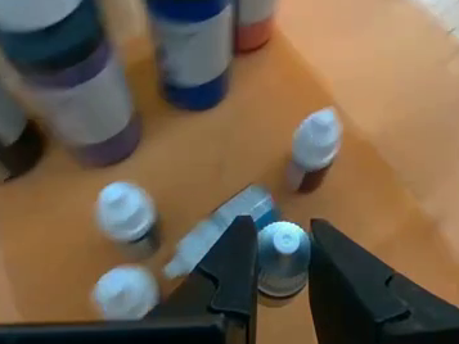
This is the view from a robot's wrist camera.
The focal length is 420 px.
Tell me the distance between the camera and the tiny bottle at (318, 137). -> 15.0 centimetres
For a two-finger grasp, how wide is the tiny bottle at (318, 137)? -> 1.6 centimetres
